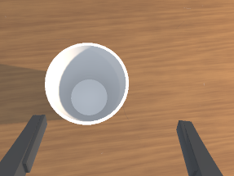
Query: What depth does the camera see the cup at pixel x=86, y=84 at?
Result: Depth: 33.0 cm.
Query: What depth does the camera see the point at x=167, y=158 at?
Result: Depth: 32.7 cm.
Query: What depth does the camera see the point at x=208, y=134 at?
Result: Depth: 34.0 cm.
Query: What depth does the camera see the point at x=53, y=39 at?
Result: Depth: 34.1 cm.
